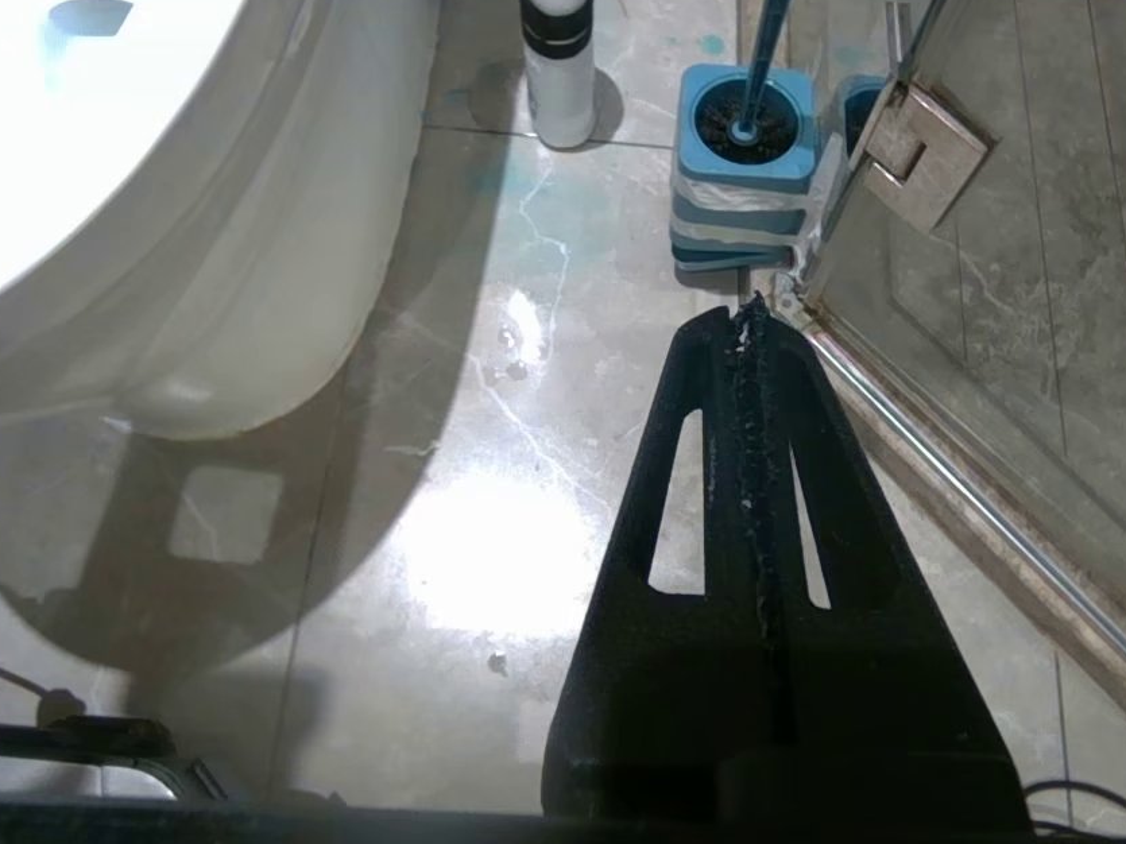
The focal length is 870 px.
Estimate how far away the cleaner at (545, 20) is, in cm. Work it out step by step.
Physical size ≈ 5.5 cm
Opposite edges: (520, 22), (592, 19)
Size in pixels = sqrt((592 - 520)^2 + (22 - 19)^2) = 72 px
Depth = focal length * physical size / size in pixels = 870 * 5.5 / 72 = 66.5 cm
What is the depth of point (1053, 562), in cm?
64.9
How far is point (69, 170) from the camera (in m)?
0.342
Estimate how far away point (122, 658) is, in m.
0.655
